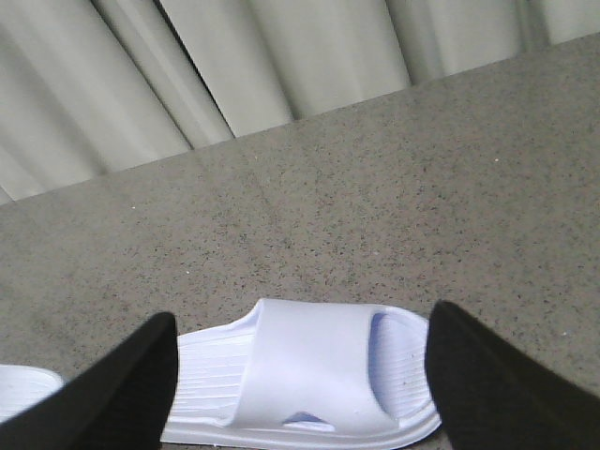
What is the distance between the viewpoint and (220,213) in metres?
0.540

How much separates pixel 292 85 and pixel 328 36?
0.086 meters

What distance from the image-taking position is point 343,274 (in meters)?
0.394

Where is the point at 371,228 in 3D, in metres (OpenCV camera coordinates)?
(0.063, 0.012, 0.423)

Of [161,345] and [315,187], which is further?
[315,187]

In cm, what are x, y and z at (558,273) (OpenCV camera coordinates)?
(17.6, 4.0, 31.9)

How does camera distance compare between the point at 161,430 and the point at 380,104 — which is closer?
the point at 161,430

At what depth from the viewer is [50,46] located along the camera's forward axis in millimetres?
635

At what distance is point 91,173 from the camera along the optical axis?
0.766m

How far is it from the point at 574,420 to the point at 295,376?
0.224m

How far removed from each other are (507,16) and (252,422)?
1.688 ft

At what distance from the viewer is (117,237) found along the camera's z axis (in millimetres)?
588

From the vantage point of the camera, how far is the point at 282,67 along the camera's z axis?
24.44 inches

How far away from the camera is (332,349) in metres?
0.285

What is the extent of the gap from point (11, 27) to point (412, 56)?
0.545 m

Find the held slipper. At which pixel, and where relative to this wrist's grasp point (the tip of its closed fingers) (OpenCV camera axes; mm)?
(23, 388), offset (-256, 126, 304)

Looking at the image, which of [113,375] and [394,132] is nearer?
[113,375]

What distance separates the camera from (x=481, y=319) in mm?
315
